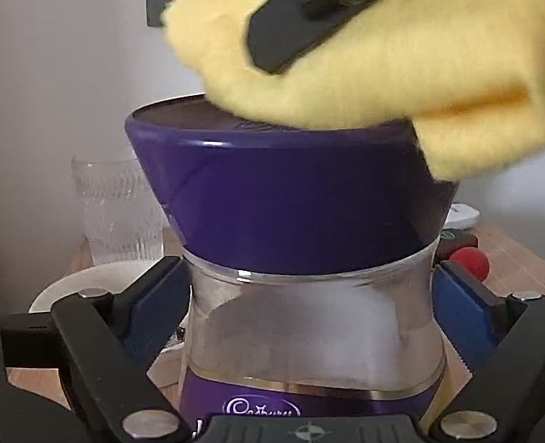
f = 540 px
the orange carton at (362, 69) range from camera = not in this picture
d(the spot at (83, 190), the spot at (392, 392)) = 36.0 cm
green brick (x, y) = no green brick in this image
